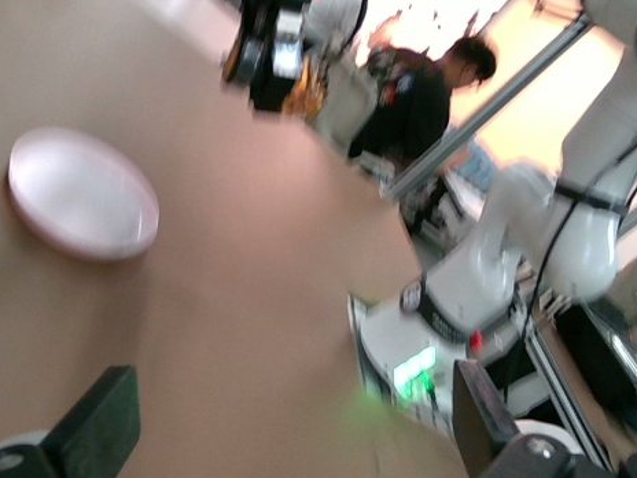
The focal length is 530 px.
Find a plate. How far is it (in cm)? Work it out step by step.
Location: (78, 192)
Endpoints: (10, 159), (156, 232)
Size in pixels = √((156 − 10)² + (232 − 159)²) = 163 px
Actual size ≈ 18.7 cm
Distance = focal length × actual size / size in pixels = 530 × 18.7 / 163 = 60.8 cm
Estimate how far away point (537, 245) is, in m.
0.75
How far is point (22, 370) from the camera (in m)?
0.46
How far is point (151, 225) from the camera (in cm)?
69.0
